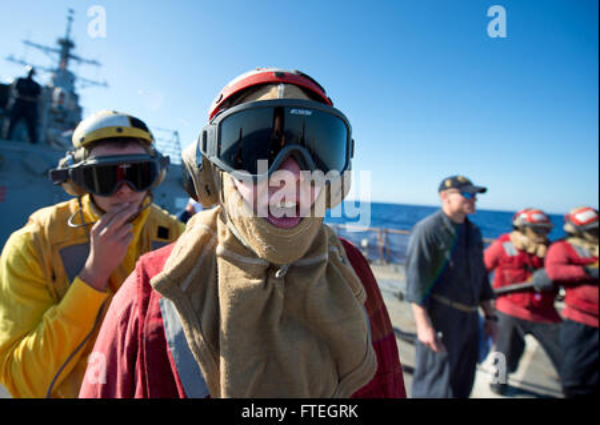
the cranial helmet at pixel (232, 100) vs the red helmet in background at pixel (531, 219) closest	The cranial helmet
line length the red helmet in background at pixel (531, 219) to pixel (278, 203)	179.0 centimetres
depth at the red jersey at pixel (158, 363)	39.7 centimetres
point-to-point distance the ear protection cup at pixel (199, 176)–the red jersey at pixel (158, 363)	27.1 centimetres
